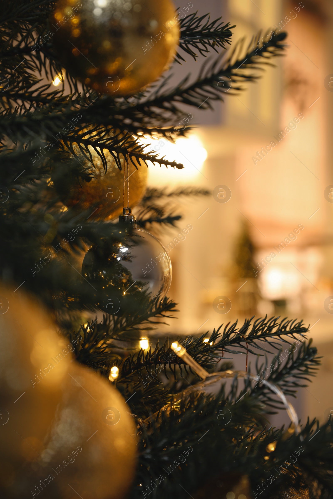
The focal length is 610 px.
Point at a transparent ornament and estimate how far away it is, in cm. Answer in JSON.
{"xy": [128, 269], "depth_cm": 47.2}
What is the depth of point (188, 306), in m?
2.496
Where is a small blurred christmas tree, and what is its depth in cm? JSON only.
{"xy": [243, 274], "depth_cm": 227.6}
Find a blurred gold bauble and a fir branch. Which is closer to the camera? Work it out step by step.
Blurred gold bauble: at (108, 189), depth ≈ 51.5 cm
Fir branch: at (214, 79), depth ≈ 43.4 cm
Depths: 43.4 < 51.5
Closer to the camera: fir branch
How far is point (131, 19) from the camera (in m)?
0.452
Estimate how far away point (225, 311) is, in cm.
238.9
